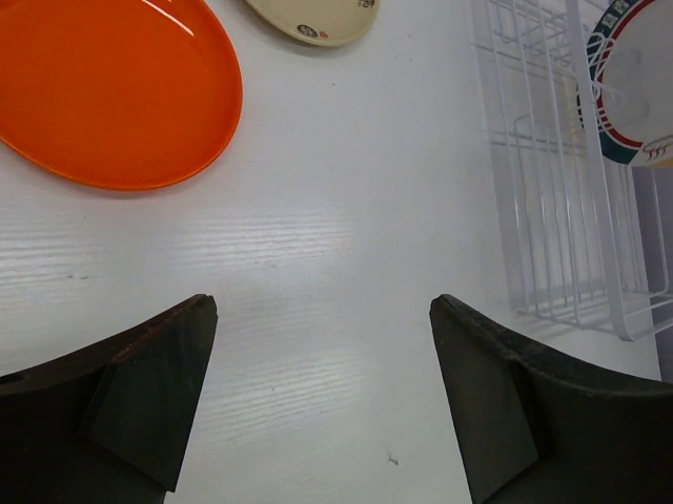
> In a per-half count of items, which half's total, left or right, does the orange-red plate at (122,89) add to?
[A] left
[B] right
A
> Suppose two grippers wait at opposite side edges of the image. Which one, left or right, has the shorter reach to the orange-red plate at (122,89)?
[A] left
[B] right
A
